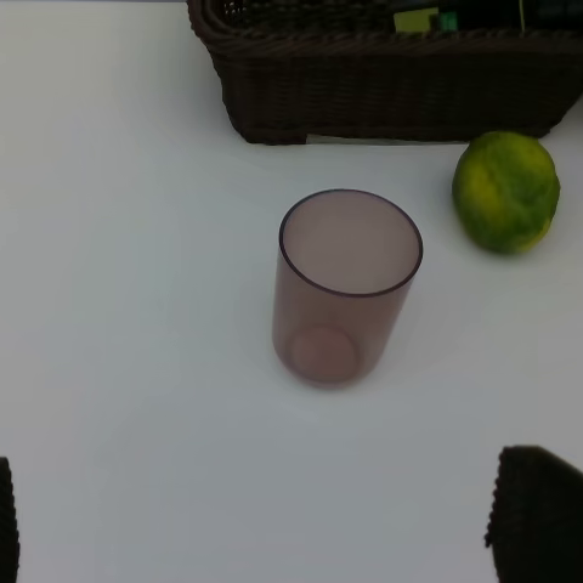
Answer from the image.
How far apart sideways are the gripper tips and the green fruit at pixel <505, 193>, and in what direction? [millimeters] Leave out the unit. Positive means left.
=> -157
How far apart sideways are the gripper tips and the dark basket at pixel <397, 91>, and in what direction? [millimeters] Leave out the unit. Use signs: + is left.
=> -106
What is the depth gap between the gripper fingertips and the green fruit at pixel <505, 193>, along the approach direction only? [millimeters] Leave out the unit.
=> 316
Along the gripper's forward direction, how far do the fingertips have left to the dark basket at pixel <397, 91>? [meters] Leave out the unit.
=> 0.391
